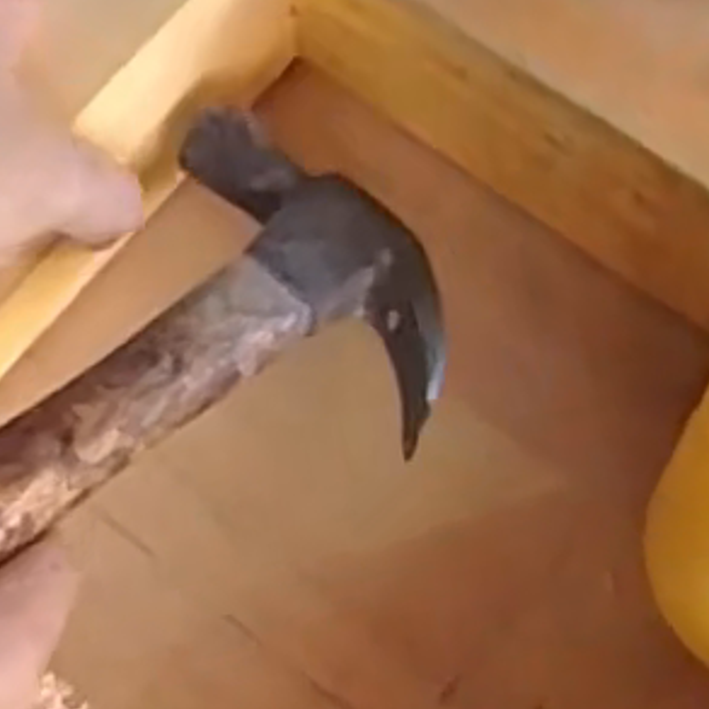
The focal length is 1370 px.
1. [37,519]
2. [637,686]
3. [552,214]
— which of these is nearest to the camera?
[37,519]

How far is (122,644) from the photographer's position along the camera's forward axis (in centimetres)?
44.1

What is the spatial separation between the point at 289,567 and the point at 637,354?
14.0 cm

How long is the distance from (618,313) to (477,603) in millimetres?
114

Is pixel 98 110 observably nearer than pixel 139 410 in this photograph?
No

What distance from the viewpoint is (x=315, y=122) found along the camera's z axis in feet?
1.673

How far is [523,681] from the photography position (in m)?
0.431

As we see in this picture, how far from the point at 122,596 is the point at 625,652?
165 mm

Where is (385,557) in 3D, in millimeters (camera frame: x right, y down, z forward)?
(11, 68, 454)

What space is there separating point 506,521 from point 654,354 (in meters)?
0.077

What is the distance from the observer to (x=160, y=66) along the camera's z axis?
449mm

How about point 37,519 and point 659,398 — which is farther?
point 659,398

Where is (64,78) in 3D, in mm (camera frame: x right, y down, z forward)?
(-88, -83, 429)

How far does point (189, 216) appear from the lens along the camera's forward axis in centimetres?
51.6

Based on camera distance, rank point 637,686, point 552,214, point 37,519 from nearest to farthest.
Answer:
point 37,519 < point 637,686 < point 552,214

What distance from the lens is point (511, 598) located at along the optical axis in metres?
0.443

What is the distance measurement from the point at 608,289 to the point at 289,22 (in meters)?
0.148

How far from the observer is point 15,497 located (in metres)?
0.363

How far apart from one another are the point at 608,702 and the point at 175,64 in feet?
0.813

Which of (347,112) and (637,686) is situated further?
(347,112)

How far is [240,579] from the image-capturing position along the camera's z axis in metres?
0.453

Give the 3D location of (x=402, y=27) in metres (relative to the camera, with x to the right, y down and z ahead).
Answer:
(0.016, -0.105, 0.458)

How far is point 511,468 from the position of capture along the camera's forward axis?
46.3 cm
